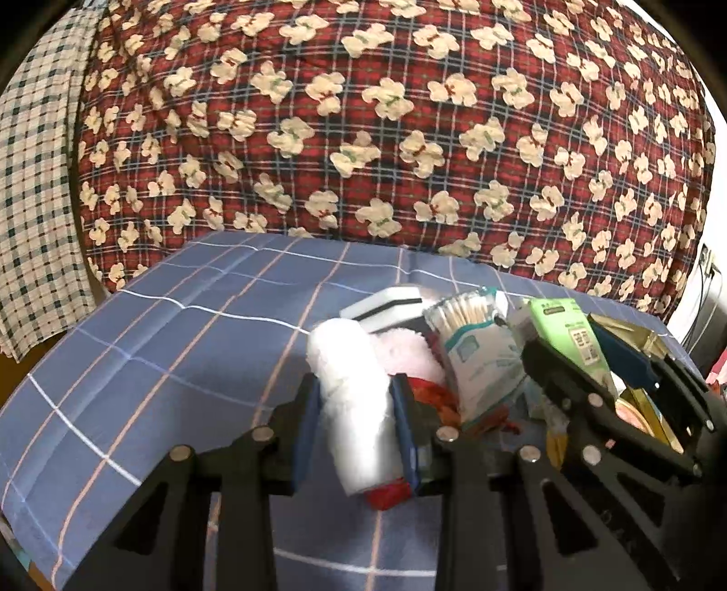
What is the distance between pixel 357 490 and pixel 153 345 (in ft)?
0.760

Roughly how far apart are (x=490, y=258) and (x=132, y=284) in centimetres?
59.5

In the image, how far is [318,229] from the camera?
49.1cm

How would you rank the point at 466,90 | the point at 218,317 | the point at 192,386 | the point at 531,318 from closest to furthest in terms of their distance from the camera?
the point at 531,318 < the point at 192,386 < the point at 218,317 < the point at 466,90

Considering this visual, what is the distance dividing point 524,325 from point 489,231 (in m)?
0.380

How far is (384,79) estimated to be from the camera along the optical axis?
12.93 inches

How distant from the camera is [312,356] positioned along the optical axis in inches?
4.84

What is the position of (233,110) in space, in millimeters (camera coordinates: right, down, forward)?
(-217, -320, 361)

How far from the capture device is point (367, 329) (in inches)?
8.88

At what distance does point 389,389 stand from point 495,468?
0.054 m

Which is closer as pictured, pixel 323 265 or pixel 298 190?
pixel 323 265

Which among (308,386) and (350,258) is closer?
(308,386)

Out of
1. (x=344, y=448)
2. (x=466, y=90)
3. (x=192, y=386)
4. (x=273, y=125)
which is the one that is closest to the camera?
(x=344, y=448)

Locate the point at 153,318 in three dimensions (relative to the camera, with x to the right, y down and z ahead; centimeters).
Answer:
(-22.4, 2.1, 23.6)

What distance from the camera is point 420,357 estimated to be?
0.195 metres

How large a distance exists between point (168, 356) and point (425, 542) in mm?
241

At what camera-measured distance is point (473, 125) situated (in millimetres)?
351

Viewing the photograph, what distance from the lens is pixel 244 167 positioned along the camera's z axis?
16.77 inches

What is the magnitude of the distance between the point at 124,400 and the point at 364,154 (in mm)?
436

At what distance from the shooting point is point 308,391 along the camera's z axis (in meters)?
0.101

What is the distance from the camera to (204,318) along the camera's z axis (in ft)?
0.826

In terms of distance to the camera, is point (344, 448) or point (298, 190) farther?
point (298, 190)

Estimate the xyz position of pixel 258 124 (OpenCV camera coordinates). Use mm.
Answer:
(-170, -287, 376)
